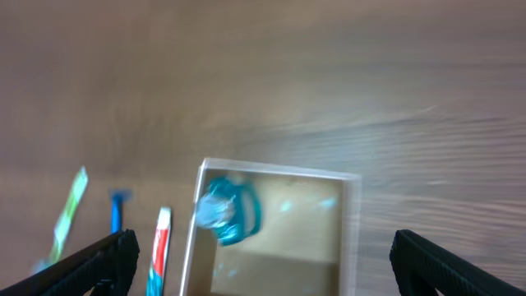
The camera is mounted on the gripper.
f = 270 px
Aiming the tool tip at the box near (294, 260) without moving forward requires 4.8cm right and 23.7cm down.
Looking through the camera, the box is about 38.4cm away.
